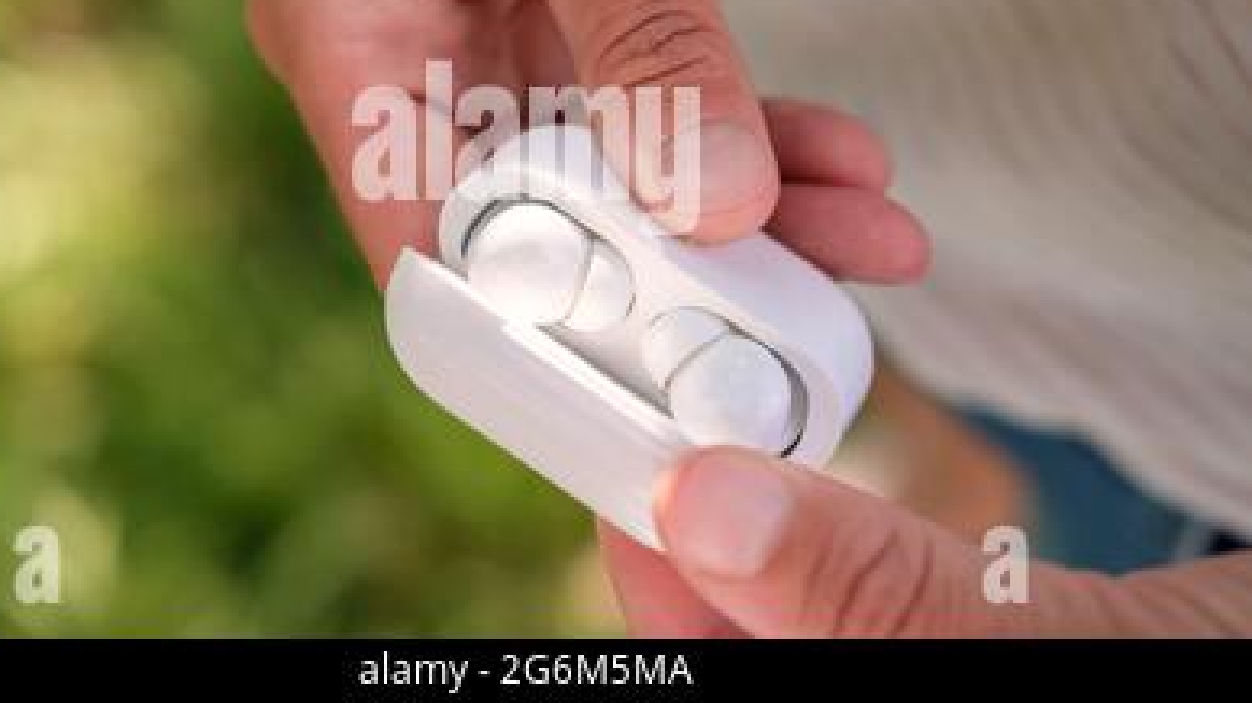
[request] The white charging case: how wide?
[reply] 6.2 cm
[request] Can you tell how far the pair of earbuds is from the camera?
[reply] 39.3 cm
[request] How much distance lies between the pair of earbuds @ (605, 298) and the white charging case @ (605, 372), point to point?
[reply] 1.1 cm
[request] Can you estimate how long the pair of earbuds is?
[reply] 4.8 cm
